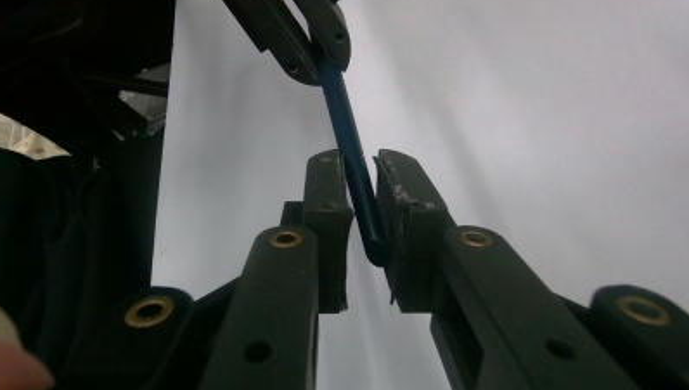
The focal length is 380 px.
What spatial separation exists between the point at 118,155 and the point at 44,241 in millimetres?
95

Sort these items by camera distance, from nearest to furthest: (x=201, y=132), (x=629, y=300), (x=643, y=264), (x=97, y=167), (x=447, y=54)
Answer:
1. (x=629, y=300)
2. (x=643, y=264)
3. (x=447, y=54)
4. (x=201, y=132)
5. (x=97, y=167)

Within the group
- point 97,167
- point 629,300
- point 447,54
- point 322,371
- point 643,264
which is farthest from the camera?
point 97,167

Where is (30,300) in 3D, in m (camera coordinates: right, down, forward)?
(-0.208, 0.070, 0.244)

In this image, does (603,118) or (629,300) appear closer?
(629,300)

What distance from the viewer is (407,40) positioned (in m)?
0.198

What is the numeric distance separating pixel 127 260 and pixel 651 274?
291 mm

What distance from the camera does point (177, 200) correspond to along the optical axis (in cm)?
20.9

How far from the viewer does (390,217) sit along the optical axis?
8.7 centimetres

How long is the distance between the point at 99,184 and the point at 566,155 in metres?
0.324

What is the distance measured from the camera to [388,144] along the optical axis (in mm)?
173

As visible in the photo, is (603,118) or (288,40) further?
(603,118)

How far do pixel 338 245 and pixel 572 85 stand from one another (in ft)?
0.428

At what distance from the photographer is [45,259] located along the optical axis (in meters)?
0.261

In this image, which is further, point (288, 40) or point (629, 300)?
point (288, 40)

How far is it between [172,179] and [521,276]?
203 millimetres

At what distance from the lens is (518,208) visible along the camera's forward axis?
5.47 inches

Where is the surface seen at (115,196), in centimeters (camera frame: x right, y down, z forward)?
(-18.3, 0.1, 29.5)

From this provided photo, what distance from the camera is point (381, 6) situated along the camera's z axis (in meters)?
0.218

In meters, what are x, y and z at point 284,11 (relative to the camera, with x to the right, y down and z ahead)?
(-0.019, -0.058, 0.118)

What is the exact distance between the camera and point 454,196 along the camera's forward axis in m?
0.150

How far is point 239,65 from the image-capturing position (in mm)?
243
